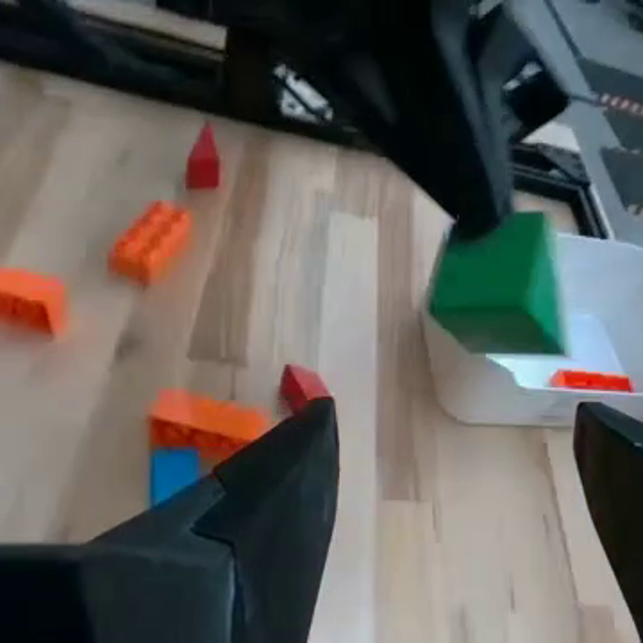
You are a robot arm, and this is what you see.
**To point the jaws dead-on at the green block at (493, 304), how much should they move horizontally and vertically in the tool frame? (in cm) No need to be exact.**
1 centimetre right / 1 centimetre up

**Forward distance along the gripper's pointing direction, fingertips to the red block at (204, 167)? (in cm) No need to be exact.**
41 centimetres

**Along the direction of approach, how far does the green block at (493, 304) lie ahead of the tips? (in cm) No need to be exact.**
5 centimetres

